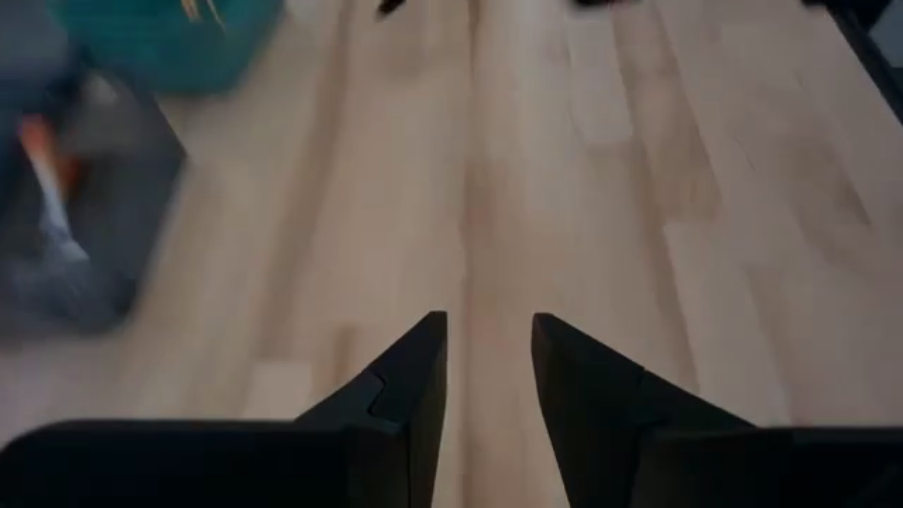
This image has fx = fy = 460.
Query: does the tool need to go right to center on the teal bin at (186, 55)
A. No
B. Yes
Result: A
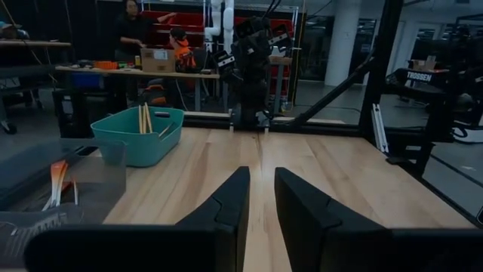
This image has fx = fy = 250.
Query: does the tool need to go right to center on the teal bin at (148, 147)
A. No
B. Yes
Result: A
